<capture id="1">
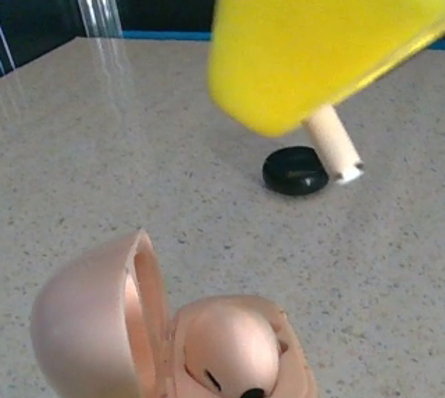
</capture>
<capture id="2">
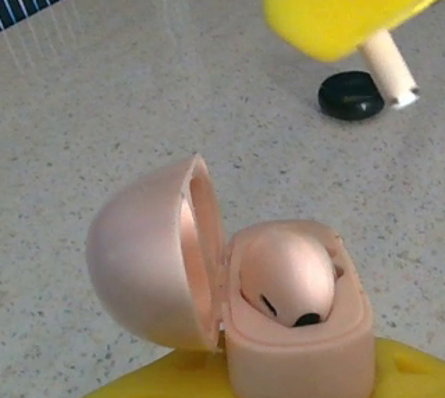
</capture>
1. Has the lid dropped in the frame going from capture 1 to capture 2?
No
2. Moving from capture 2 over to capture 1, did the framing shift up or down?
Up
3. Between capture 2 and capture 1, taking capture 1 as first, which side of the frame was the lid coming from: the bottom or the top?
The bottom
